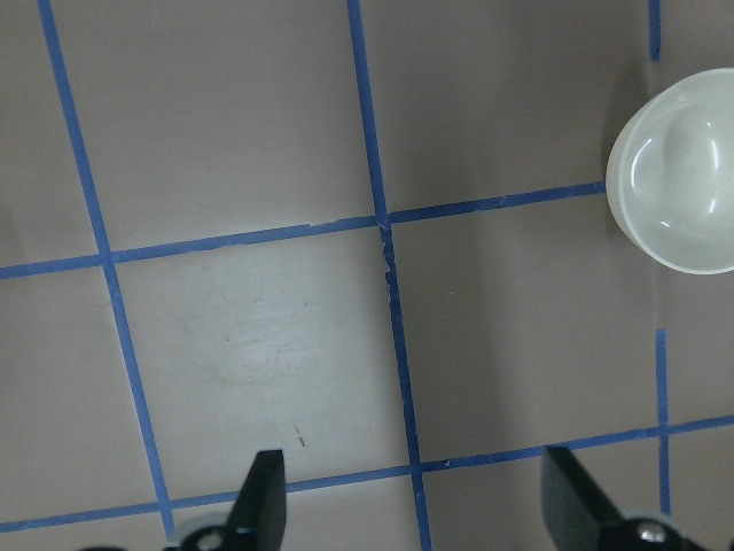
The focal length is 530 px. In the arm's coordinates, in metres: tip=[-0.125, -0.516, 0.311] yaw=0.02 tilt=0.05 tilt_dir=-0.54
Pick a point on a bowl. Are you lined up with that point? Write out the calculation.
Bowl: pixel (671, 160)
Where the gripper would land: (371, 292)
Offset right in the image ≈ 0.261 m
Offset up in the image ≈ 0.112 m
Image right, in the arm's axes = (cos(yaw), sin(yaw)) = (cos(0.02), sin(0.02)) = (1.000, 0.020)
Image up, in the arm's axes = (-sin(yaw), cos(yaw)) = (-0.020, 1.000)
Move = offset right * image right + offset up * image up = 0.261 * (1.000, 0.020) + 0.112 * (-0.020, 1.000) = (0.259, 0.117) m
Target = tip + move = (-0.125, -0.516) + (0.259, 0.117) = (0.134, -0.399) m
Length of the move = sqrt(0.259^2 + 0.117^2) = 0.284 m
Lined up (within 0.02 m)? 0.284 >= 0.02, so no
